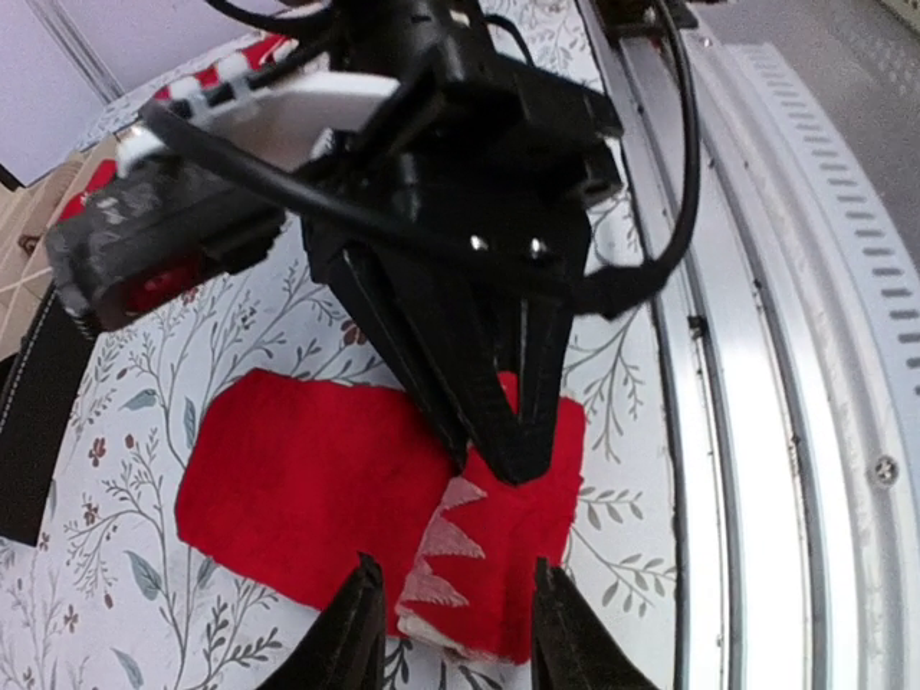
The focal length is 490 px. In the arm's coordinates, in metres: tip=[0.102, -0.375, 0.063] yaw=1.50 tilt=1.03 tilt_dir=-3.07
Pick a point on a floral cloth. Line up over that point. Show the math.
Floral cloth: at (112, 604)
Spot straight below the gripper: (476, 590)
Offset right in the picture ≈ -0.178 m
Offset up in the picture ≈ -0.021 m
Picture right, in the arm's axes = (cos(yaw), sin(yaw)) = (cos(1.50), sin(1.50)) = (0.071, 0.997)
Picture up, in the arm's axes = (-sin(yaw), cos(yaw)) = (-0.997, 0.071)
Move = offset right × picture right + offset up × picture up = -0.178 × (0.071, 0.997) + (-0.021) × (-0.997, 0.071) = (0.008, -0.179) m
New position = tip + move = (0.102, -0.375) + (0.008, -0.179) = (0.110, -0.554) m
Length of the move = √(0.008² + (-0.179)²) = 0.179 m
Lined up already (within 0.02 m)? 0.179 ≥ 0.02, so no
